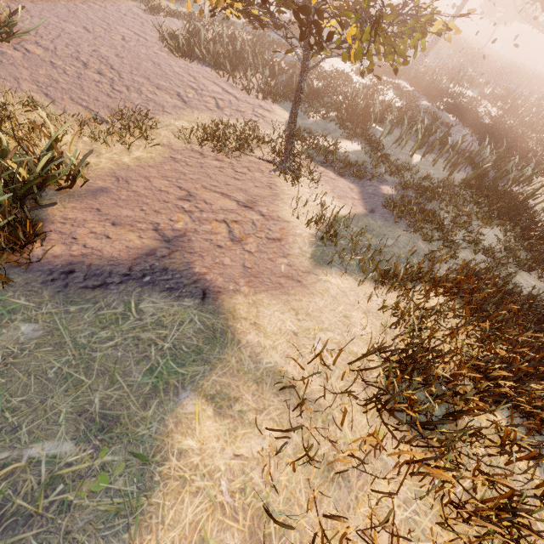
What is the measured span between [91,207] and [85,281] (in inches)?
74.7

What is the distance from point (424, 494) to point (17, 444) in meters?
3.69

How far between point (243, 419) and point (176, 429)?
64cm

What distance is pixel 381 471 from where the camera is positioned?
2.45m

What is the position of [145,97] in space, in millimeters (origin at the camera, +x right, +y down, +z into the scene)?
(-4032, -5579, 8688)

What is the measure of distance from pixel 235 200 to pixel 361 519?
5.55 metres

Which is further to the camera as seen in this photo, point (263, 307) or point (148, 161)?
point (148, 161)

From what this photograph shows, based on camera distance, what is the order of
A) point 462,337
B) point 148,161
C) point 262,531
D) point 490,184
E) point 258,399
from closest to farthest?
point 262,531 < point 258,399 < point 462,337 < point 148,161 < point 490,184

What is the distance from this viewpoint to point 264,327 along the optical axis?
3670 millimetres

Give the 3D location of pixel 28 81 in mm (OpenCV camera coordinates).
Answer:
(-6498, -5092, 7258)

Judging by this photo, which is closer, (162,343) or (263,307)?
(162,343)

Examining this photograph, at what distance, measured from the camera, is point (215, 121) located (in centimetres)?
910

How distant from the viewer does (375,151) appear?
10.5 meters

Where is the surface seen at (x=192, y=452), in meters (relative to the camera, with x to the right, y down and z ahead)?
(-0.72, 1.64, 2.47)

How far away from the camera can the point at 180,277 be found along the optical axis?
4.04m

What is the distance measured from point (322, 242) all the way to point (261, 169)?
3439 mm

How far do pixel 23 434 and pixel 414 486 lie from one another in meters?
3.61

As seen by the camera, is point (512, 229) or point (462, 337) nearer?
point (462, 337)

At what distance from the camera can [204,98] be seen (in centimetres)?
971

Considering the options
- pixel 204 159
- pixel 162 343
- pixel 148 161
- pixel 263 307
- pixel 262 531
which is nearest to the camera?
pixel 262 531

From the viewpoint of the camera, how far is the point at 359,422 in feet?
9.84

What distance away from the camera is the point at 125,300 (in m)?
3.54

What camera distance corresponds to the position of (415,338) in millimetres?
3777
